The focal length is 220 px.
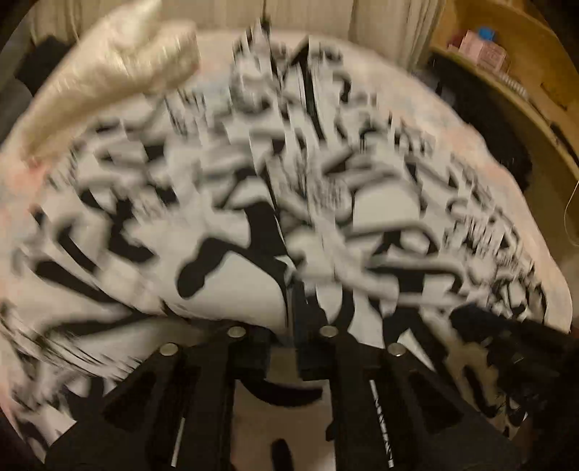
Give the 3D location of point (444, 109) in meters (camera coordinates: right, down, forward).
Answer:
(0.644, -0.489, 0.619)

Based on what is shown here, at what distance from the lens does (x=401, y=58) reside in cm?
95.9

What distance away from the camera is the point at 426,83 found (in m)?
0.983

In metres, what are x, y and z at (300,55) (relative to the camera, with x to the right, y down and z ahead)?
(0.031, -0.337, 0.329)

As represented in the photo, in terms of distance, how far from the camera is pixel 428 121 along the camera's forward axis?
46.7cm

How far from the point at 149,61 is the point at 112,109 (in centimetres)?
9.0

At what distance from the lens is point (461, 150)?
1.412ft

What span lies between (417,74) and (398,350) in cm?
169.7

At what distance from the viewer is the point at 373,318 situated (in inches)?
6.68

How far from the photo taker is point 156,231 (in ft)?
0.558

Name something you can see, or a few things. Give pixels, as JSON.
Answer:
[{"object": "cream pillow", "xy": [119, 69]}]

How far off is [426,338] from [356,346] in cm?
15.2

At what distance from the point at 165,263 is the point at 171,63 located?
1.111ft

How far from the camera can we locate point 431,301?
18.6cm

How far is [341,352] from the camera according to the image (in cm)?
7.5
